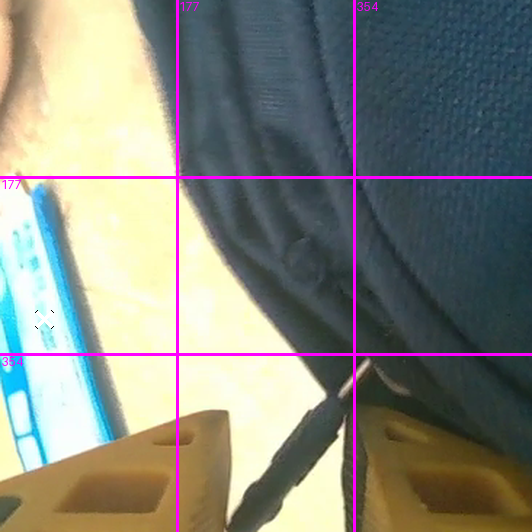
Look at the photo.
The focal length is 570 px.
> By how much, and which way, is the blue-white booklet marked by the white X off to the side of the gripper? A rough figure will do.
With respect to the gripper tips, the lateral displacement of the blue-white booklet marked by the white X is 11 cm left.
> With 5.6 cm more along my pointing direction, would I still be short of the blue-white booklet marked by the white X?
Yes
